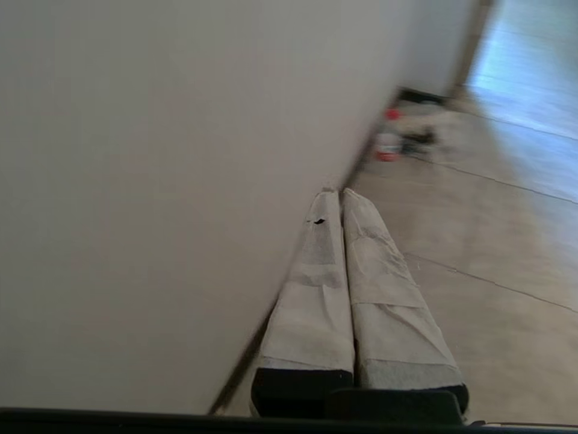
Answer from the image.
How far into the scene is the spot at <320, 177>, counting from the camera?
(1) 93.1 cm (2) 168.6 cm
Answer: 1
If I'm looking through this camera, how far away is the spot at <528, 294>?
(1) 135.9 cm (2) 91.8 cm
Answer: 2
The spot at <478, 408> is how far from the camera?
(1) 33.7 cm (2) 74.0 cm (3) 162.5 cm (4) 15.4 cm
Answer: 2
Measure the spot at <525, 318> to the spot at <528, 294>, straight line.
(1) 3.7 cm (2) 1.9 cm (3) 7.4 cm
Answer: 3
Say the depth of the spot at <44, 154>.
(1) 51.7 cm (2) 26.9 cm
Answer: 2
